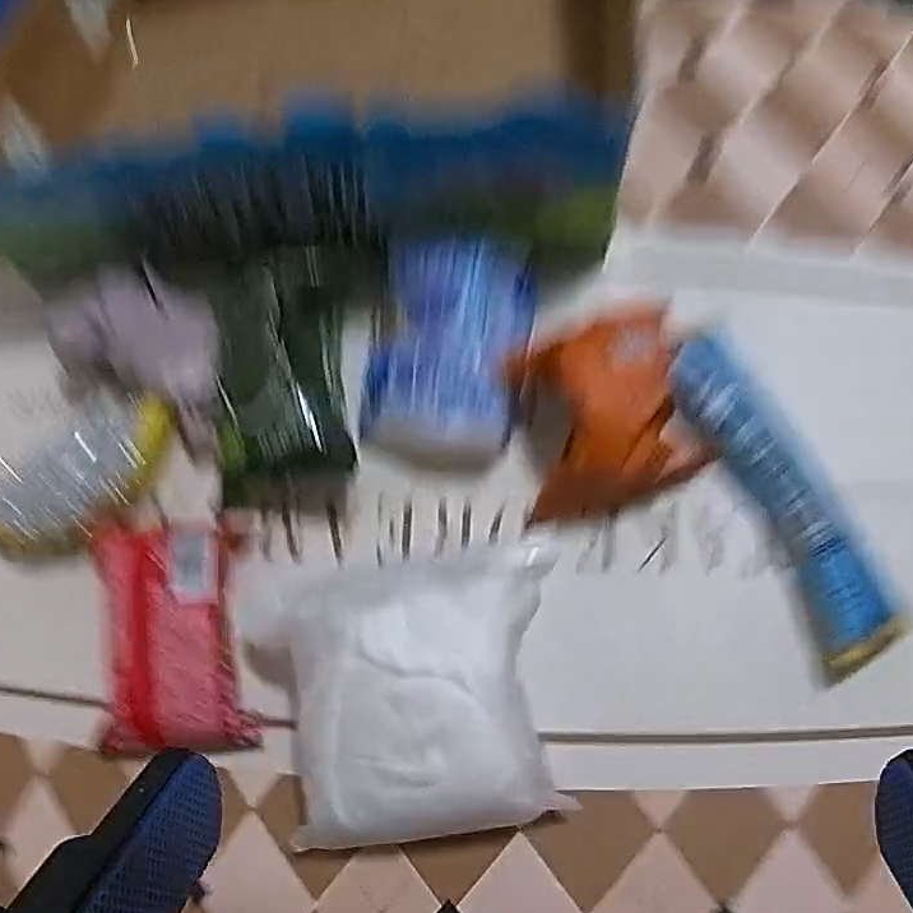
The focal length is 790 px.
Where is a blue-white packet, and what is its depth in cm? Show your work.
Location: (446, 352)
Edges: (379, 337), (507, 363)
Apparent size = √((507 - 379)² + (363 - 337)²) = 131 px
Physical size ≈ 4.8 cm
Depth = focal length × physical size / apparent size = 790 × 4.8 / 131 = 28.9 cm
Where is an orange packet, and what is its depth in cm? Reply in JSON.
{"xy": [612, 409], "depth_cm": 25.6}
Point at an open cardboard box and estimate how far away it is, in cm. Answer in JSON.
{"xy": [351, 8], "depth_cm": 33.7}
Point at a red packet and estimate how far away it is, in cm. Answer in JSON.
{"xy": [166, 645], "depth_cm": 25.4}
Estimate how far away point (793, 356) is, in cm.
30.4
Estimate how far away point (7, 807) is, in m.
0.26
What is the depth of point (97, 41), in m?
0.34
